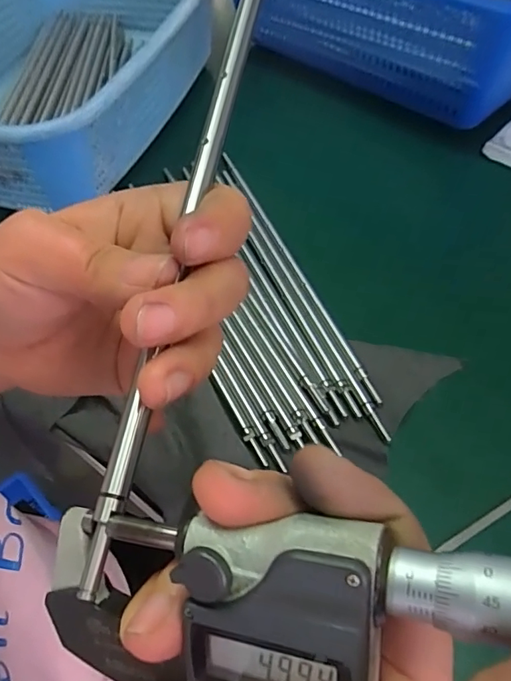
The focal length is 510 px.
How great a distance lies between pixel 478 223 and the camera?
1.634ft

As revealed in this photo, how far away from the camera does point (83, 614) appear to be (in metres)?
0.128

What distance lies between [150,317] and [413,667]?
4.15 inches

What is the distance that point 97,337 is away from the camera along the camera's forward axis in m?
0.190

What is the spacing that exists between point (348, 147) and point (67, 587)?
0.502 metres

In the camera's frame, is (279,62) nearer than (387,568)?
No

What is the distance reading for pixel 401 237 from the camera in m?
0.541

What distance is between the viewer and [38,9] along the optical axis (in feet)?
1.923

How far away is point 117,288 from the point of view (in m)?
0.156

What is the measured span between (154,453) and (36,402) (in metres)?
0.089

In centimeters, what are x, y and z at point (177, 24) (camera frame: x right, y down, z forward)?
(-6.7, -24.1, 45.9)

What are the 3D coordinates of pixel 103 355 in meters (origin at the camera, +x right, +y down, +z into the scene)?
(-0.059, 0.009, 0.193)

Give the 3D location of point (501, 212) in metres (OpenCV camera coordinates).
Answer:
(0.206, -0.098, 0.485)

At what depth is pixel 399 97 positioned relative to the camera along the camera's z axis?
1.770 ft

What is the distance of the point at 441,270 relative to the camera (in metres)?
0.525

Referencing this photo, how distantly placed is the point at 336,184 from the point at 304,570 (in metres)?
0.506

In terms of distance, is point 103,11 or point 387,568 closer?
point 387,568

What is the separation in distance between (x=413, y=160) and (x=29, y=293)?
0.433 m

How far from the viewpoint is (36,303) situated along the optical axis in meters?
0.167

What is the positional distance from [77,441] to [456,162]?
400 millimetres
